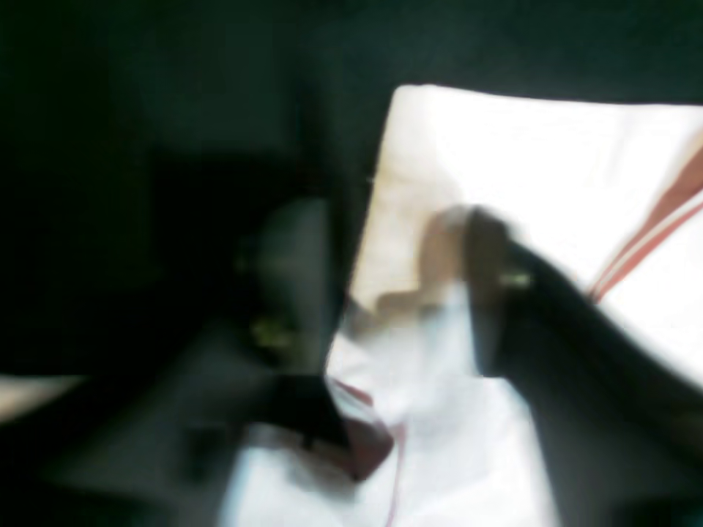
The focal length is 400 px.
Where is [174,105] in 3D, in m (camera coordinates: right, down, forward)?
(-0.041, -0.037, 0.098)

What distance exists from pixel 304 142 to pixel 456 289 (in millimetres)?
54

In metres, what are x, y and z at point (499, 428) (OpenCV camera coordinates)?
(0.042, 0.047, 0.111)

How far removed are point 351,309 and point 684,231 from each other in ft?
0.317

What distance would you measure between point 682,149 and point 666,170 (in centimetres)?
1.1

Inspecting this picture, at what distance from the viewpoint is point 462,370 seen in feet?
0.350

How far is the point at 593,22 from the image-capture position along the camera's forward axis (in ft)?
0.330

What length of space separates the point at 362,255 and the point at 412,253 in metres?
0.013

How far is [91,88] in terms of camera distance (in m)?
0.096

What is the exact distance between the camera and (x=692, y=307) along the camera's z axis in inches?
4.33

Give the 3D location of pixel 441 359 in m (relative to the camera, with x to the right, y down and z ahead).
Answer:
(0.025, 0.026, 0.106)

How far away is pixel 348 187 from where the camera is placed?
0.330 ft

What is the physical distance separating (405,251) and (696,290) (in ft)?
0.296

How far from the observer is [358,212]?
0.322 ft

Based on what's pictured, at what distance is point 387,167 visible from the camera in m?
0.099

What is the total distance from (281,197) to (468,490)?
98mm

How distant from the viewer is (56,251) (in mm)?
103

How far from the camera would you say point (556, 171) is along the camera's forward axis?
0.326 feet
